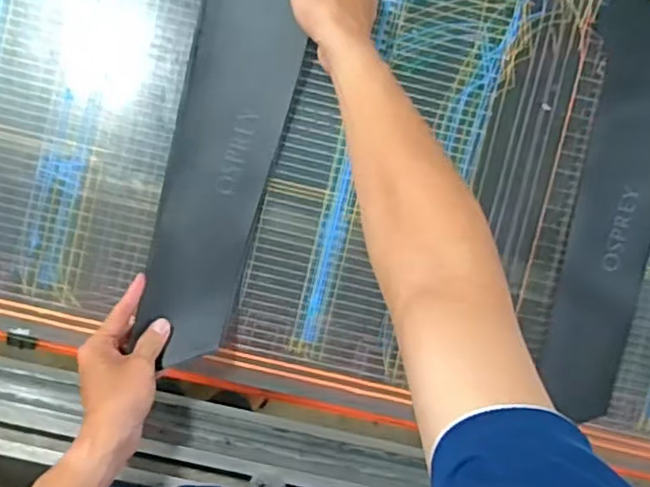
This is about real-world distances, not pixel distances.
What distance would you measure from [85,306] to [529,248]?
481 millimetres

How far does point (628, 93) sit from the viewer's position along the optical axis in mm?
720

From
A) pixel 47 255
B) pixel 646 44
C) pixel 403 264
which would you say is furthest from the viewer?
pixel 646 44

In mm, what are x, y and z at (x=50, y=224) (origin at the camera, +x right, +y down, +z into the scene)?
(-292, -20, 657)

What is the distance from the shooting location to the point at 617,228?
73.5 centimetres

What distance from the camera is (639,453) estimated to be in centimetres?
72.5

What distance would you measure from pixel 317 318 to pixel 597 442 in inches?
13.18

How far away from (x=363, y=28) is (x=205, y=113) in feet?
0.634

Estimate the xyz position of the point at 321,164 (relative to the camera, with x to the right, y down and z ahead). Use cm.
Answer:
(-0.6, -8.3, 69.0)

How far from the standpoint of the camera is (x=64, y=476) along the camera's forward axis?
503 mm

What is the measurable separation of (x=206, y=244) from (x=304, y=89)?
194 millimetres

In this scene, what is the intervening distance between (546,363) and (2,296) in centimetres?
60.5

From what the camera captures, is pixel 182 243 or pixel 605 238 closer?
pixel 182 243

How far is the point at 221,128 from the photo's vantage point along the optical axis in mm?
670

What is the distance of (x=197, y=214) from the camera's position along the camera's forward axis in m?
0.667

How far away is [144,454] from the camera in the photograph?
650 millimetres

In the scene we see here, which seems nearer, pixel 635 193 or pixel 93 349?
pixel 93 349

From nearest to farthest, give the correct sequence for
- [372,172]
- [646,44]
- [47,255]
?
1. [372,172]
2. [47,255]
3. [646,44]

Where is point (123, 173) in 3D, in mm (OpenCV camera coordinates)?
(-214, -75, 666)

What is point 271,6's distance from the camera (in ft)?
2.134

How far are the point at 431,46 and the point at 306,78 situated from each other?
0.140 m

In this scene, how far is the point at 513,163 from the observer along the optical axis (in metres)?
0.722

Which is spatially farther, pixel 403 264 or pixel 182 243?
pixel 182 243
